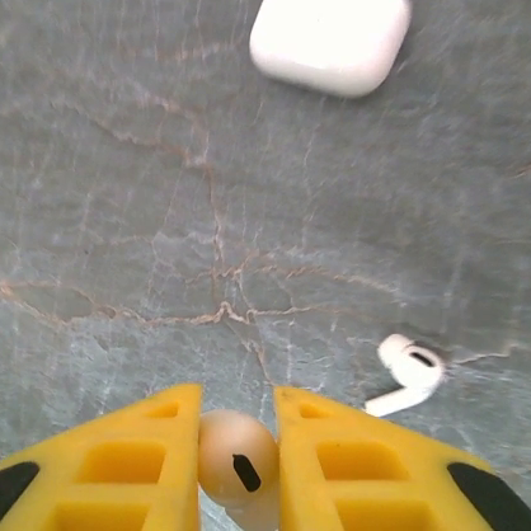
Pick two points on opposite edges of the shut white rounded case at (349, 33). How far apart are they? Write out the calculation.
Real size ≈ 5.8 cm
Edge pixels: (260, 8), (399, 48)
Size in pixels = √((399 - 260)² + (48 - 8)²) = 145 px
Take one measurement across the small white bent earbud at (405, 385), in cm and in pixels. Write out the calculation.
Real size ≈ 2.4 cm
Edge pixels: (400, 410), (415, 344)
Size in pixels = √((415 - 400)² + (410 - 344)²) = 68 px
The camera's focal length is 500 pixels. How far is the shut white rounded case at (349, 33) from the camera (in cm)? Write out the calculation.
Distance from the camera = focal length × real size / size in pixels = 500 × 5.8 / 145 = 20.0 cm
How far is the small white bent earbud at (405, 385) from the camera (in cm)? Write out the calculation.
Distance from the camera = focal length × real size / size in pixels = 500 × 2.4 / 68 = 17.6 cm
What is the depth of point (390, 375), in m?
0.179
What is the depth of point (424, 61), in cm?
19.1
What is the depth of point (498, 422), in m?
0.164
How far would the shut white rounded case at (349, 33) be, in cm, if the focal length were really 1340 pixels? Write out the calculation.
Distance from the camera = focal length × real size / size in pixels = 1340 × 5.8 / 145 = 53.6 cm
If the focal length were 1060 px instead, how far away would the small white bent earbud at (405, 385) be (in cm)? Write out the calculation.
Distance from the camera = focal length × real size / size in pixels = 1060 × 2.4 / 68 = 37.4 cm
